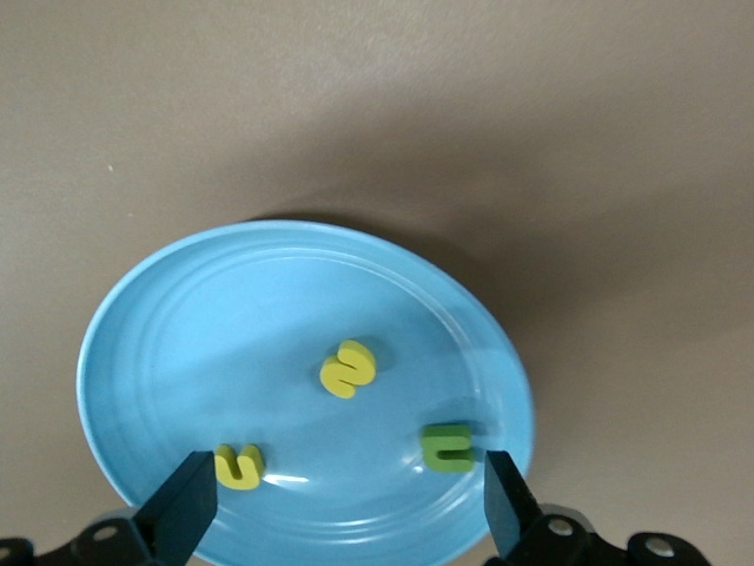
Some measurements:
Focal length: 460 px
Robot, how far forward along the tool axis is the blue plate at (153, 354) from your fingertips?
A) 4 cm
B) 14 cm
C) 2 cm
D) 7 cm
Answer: A
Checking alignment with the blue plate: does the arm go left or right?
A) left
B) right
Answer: A
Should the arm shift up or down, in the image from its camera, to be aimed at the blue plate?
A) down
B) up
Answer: B
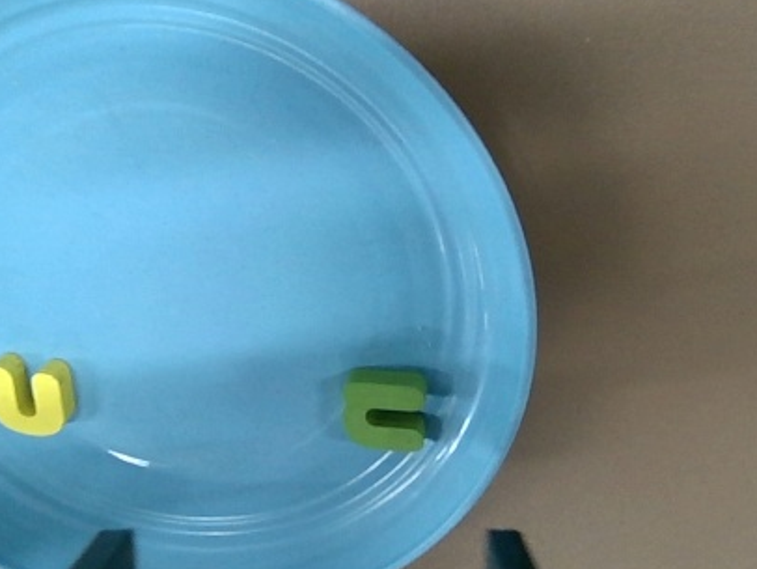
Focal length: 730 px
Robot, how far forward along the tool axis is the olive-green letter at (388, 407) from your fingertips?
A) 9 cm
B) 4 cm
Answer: B
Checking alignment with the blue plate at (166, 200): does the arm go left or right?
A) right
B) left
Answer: B
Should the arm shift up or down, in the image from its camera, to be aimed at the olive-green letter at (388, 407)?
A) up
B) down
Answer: A
